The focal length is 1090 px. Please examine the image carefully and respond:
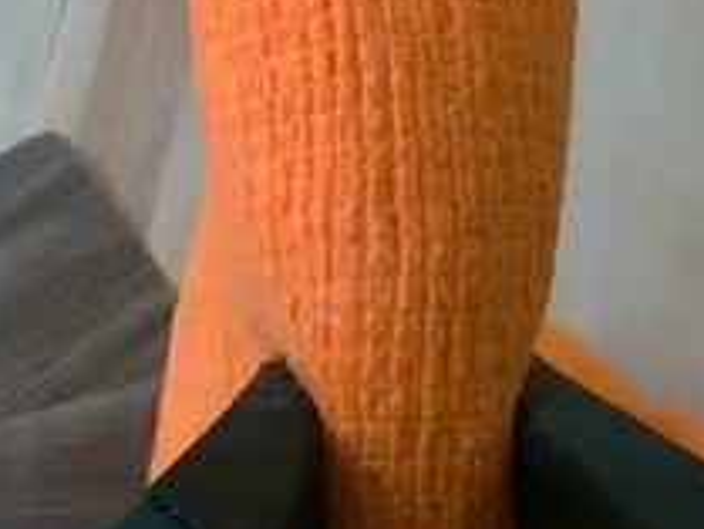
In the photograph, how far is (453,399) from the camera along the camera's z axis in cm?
9.3

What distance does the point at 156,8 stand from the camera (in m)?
0.347

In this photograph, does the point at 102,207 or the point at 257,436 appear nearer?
the point at 257,436

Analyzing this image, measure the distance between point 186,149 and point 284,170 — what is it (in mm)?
241

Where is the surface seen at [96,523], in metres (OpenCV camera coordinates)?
(-0.069, 0.069, 0.293)

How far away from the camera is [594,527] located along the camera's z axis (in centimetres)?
7.5

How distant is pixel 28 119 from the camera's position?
0.333 m

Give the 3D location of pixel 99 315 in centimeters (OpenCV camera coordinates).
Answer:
(-7.3, 1.4, 31.3)

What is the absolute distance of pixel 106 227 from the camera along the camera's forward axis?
0.322 meters

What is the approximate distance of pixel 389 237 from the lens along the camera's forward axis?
9.3 cm

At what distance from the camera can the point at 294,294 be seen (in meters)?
0.096

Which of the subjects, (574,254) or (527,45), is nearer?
(527,45)

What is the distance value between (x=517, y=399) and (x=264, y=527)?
1.20 inches

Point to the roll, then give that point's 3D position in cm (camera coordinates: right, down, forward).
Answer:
(382, 5), at (0.2, -2.2, 9.2)

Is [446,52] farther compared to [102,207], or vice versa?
[102,207]

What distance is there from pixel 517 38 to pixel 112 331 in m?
0.234

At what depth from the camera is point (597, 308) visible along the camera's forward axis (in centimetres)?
31.9

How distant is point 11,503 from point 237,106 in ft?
0.736
